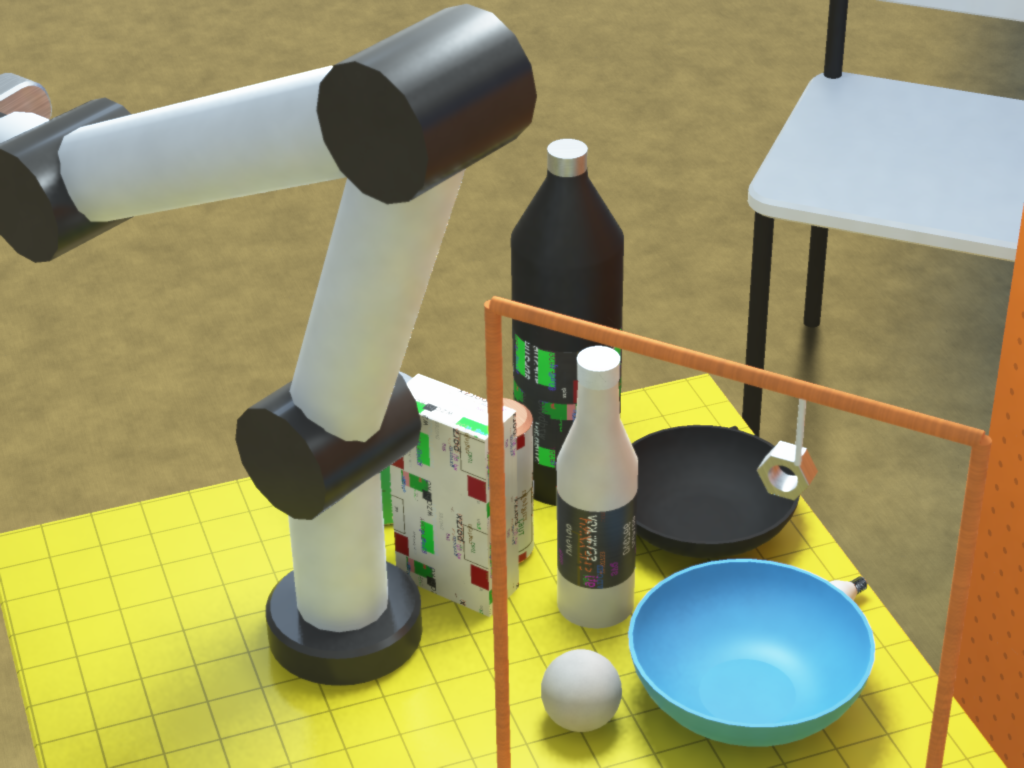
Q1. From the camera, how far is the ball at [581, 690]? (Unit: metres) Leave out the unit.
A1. 1.45

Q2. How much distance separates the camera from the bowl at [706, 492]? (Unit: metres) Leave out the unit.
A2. 1.70

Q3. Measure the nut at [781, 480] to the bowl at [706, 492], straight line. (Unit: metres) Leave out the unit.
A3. 0.60

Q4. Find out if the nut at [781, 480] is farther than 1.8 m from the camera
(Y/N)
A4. N

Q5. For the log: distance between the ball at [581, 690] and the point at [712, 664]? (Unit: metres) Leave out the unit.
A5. 0.13

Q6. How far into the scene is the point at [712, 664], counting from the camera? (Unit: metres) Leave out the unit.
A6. 1.53

